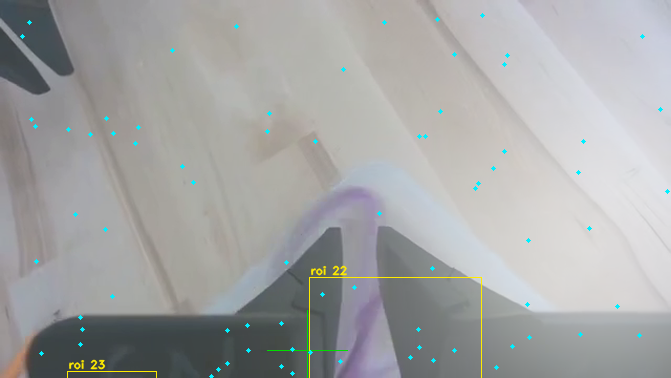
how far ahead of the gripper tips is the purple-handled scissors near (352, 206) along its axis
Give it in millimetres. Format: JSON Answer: {"value_mm": 72}
